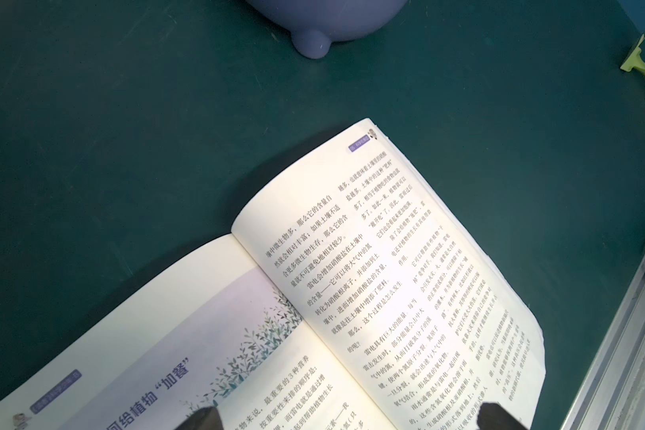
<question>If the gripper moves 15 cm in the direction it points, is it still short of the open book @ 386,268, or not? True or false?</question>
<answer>false</answer>
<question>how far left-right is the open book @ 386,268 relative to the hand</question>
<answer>0.9 in right</answer>
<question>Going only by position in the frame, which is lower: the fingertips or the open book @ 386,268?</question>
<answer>the fingertips</answer>
